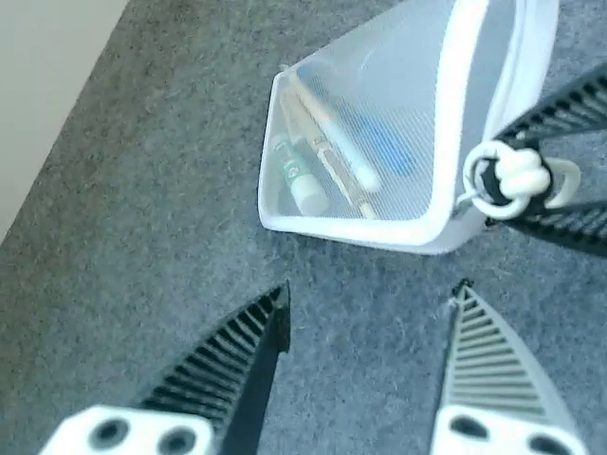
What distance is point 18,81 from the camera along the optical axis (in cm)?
41.4

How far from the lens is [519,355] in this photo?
9.1 cm

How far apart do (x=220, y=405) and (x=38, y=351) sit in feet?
1.396

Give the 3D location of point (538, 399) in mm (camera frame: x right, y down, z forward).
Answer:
(44, 33, 80)

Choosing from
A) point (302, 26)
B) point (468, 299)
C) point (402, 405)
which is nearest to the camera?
point (468, 299)

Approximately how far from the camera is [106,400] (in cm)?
38.4

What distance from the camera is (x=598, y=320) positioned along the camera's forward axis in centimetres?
25.6

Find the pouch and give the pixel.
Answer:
(398,105)

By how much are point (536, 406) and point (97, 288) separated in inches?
15.88

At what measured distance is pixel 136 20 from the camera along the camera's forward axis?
431mm

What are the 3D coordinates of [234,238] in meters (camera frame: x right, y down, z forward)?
(-0.055, 0.013, 0.356)

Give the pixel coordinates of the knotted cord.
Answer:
(512, 171)

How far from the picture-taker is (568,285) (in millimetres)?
264

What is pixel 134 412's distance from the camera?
7.9 centimetres

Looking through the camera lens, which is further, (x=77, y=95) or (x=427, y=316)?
(x=77, y=95)

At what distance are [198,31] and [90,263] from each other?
0.241m

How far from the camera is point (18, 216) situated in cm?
45.8

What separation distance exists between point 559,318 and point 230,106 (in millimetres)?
293

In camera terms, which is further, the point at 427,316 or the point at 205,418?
the point at 427,316
